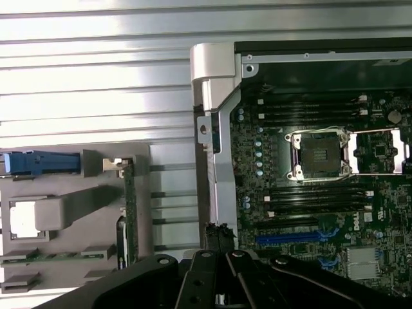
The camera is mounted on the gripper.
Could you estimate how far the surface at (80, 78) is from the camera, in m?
About 0.379 metres.
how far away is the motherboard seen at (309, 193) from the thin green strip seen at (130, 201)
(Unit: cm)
About 24.8 centimetres.
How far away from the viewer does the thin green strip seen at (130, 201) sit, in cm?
About 31.4 centimetres.
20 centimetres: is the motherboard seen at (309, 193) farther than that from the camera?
Yes.
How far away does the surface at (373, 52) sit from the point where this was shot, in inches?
About 8.6 inches.
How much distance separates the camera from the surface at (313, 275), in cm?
About 9.2 centimetres.
